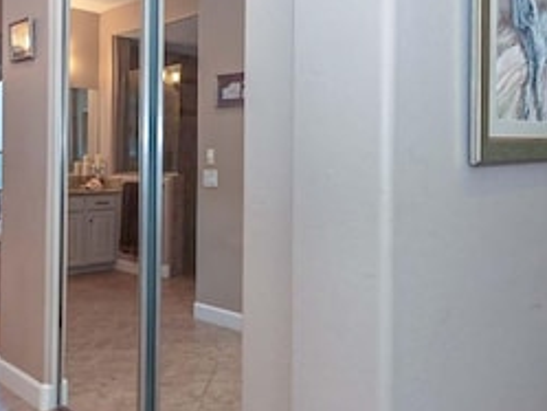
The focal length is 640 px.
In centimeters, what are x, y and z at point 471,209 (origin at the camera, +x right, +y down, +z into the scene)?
(52, 1, 163)

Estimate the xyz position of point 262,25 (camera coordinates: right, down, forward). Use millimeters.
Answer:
(-27, -516, 1800)

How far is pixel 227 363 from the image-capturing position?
89.7 inches

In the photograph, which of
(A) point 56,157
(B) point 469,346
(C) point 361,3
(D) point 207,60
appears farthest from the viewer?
(A) point 56,157

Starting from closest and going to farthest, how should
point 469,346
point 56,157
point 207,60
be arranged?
point 469,346
point 207,60
point 56,157

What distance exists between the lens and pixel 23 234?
10.7 feet

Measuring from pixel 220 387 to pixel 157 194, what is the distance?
2.47 feet

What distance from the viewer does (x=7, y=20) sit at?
3.32m

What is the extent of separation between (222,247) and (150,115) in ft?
1.96

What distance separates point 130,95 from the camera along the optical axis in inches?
104

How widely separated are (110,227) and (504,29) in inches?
72.1

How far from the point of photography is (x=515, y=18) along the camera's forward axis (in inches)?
66.4

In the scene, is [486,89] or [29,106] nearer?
[486,89]

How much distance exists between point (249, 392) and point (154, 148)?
1047 millimetres

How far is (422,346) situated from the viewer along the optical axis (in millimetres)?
1478

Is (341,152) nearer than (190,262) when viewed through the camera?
Yes

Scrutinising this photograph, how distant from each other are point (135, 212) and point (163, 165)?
23 cm

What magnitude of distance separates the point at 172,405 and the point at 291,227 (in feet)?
3.78

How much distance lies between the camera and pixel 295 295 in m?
1.57

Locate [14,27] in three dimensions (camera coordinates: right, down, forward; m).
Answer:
(-1.28, -0.89, 3.24)

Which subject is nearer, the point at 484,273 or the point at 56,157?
the point at 484,273

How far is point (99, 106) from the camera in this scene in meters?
2.88

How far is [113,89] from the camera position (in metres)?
2.78
